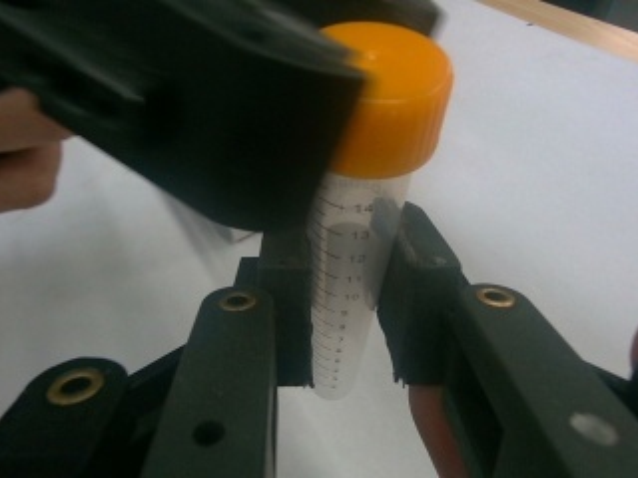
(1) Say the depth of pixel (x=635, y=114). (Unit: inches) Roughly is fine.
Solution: 12 in
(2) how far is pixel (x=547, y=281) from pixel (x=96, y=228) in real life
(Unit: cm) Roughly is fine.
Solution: 25 cm
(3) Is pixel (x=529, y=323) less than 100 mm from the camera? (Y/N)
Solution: Y
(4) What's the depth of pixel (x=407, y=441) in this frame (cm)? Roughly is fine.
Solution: 17 cm
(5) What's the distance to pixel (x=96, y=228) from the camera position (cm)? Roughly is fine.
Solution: 25 cm
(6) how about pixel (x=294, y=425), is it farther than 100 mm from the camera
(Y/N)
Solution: Y
